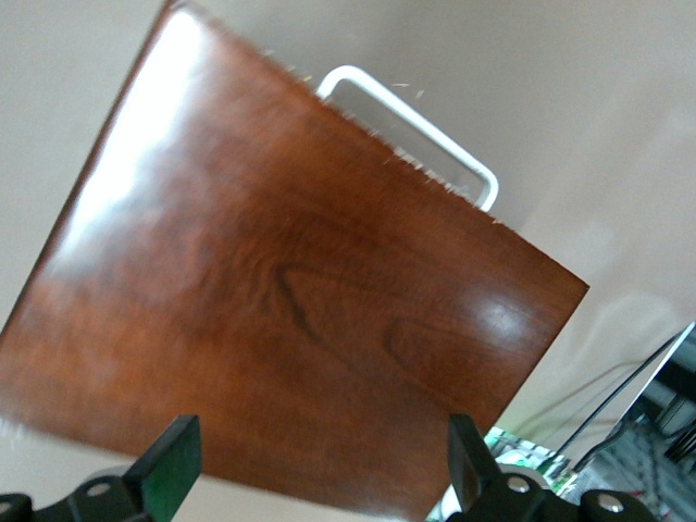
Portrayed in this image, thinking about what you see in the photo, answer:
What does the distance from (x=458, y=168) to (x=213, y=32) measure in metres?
0.348

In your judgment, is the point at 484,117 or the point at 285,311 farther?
the point at 484,117

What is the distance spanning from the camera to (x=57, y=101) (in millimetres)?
373

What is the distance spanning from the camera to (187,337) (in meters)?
0.256

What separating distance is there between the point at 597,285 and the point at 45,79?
0.706m

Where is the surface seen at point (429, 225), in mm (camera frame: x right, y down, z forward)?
(51, -26, 277)

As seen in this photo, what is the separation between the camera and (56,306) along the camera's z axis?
23.0 cm

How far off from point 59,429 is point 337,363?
174mm

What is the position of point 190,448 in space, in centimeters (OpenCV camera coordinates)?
(-5.5, 6.2, 14.3)

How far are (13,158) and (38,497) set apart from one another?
38.5 cm

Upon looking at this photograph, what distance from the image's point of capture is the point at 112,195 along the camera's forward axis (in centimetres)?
22.1

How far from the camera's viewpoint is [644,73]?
52.8 cm

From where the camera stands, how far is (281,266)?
0.258 meters

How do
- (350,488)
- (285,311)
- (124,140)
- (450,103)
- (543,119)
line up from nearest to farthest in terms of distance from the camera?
(124,140) < (285,311) < (350,488) < (450,103) < (543,119)

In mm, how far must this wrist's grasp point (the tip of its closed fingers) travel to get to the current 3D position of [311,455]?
165

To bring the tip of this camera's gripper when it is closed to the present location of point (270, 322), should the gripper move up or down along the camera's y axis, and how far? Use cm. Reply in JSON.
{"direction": "up", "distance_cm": 2.6}

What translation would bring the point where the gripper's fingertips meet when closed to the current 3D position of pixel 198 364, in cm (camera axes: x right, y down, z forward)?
(-8.5, 0.0, 9.9)

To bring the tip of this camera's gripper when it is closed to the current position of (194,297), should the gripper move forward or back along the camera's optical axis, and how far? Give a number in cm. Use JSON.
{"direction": "forward", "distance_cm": 8.5}

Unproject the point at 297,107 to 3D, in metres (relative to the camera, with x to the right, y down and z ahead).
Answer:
(-0.030, -0.088, 0.233)

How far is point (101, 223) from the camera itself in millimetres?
224

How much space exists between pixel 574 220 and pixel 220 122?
0.508 meters

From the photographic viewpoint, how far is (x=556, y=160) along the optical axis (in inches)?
20.99

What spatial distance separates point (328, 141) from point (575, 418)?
67.9 centimetres

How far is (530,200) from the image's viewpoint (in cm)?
54.1

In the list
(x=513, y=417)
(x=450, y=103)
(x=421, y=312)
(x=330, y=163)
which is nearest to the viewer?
(x=330, y=163)

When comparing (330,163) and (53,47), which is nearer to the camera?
(330,163)

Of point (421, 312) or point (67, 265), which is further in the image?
point (421, 312)
